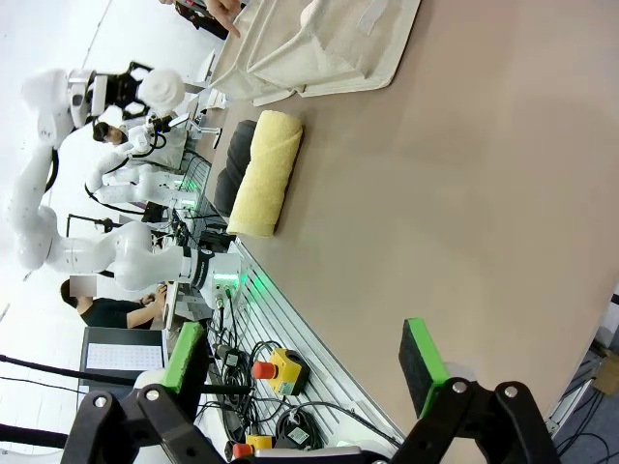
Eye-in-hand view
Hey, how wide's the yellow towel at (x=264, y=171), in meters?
Approximately 0.071 m.
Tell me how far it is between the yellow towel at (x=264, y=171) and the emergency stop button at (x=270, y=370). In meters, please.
Approximately 0.389 m.
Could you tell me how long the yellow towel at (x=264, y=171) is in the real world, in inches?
Approximately 8.2 in.
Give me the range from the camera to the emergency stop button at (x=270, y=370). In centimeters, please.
Approximately 66.7 cm.
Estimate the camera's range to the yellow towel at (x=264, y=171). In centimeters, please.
Approximately 55.8 cm.
